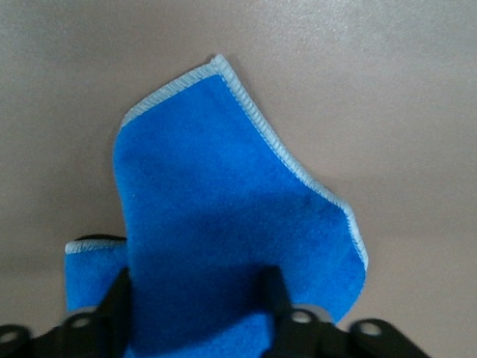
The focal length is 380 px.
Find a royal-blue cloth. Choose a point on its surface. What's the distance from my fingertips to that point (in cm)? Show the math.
Where the fingertips would meet: pixel (201, 282), depth ≈ 16.4 cm
Royal-blue cloth: pixel (220, 205), depth ≈ 16.5 cm
Ahead = object depth − fingertip depth = 16.5 − 16.4 = 0.1 cm
Right of the fingertips ≈ 0.8 cm
Down from the fingertips ≈ -3.4 cm
Total distance = √(ahead² + right² + down²) = √(0.1² + 0.8² + (-3.4)²) = 3.5 cm
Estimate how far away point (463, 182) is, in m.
0.191
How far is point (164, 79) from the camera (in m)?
0.167
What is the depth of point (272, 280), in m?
0.142
